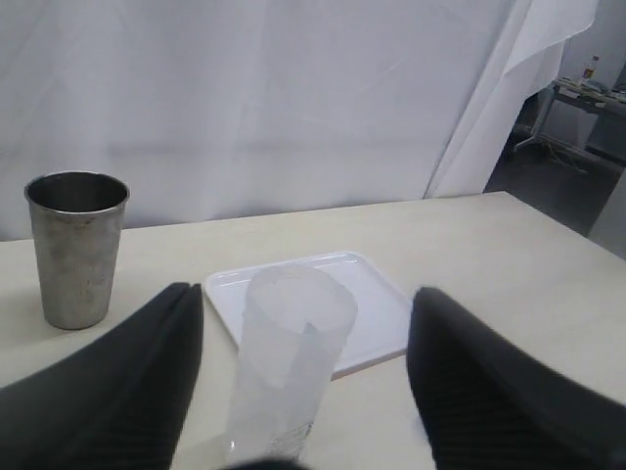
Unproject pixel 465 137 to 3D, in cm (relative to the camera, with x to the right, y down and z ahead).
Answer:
(31.6, -15.5, 99.2)

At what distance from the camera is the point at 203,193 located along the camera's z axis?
72.8cm

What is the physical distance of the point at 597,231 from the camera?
2381mm

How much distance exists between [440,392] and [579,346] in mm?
678

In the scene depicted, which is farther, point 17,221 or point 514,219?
point 514,219

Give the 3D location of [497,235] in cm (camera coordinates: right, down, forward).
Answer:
(36.2, 4.3, 94.0)

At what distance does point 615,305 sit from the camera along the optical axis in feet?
2.576

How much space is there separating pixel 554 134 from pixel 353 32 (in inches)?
138.96

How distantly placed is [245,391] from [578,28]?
2.902ft

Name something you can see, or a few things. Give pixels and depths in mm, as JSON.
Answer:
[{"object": "container", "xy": [293, 362], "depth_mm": 329}]

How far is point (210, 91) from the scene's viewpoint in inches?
25.77

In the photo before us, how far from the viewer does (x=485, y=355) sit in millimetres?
83

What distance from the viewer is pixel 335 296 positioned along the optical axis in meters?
0.366

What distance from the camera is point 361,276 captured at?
0.699 meters

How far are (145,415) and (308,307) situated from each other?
0.288 metres

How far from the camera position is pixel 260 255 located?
0.706 meters

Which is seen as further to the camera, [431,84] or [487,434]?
[431,84]

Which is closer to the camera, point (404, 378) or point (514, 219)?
point (404, 378)
